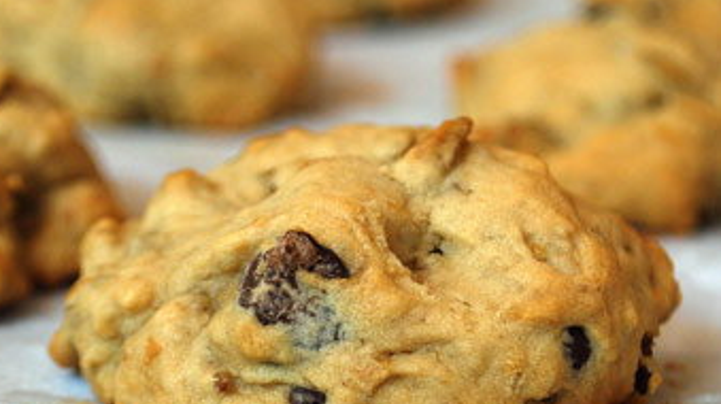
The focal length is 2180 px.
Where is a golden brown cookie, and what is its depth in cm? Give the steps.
Location: (366, 303)
Edge pixels: (69, 311), (677, 294)
Span in pixels = √((677 - 69)² + (311 - 294)²) = 608 px
Actual span ≈ 6.3 cm
Distance = focal length × actual span / span in pixels = 2180 × 6.3 / 608 = 22.6 cm
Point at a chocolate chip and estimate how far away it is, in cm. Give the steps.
Location: (292, 294)
Edge pixels: (273, 247), (322, 345)
Span in pixels = √((322 - 273)² + (345 - 247)²) = 110 px
Actual span ≈ 1.1 cm
Distance = focal length × actual span / span in pixels = 2180 × 1.1 / 110 = 21.8 cm
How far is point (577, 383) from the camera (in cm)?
22.3
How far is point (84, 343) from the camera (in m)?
0.238
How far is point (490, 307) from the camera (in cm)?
22.3
